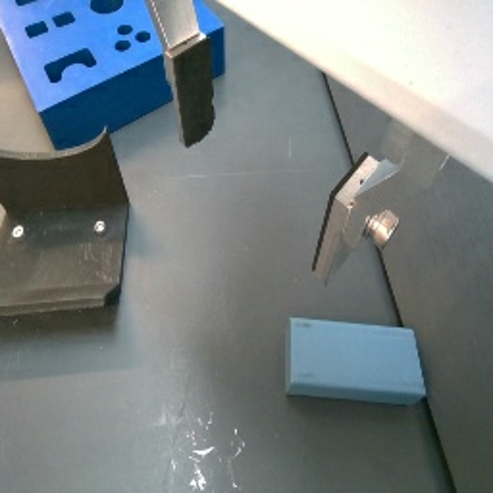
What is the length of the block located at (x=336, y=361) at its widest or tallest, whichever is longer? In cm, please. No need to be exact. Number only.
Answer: 10
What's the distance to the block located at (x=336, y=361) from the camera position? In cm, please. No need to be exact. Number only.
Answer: 23
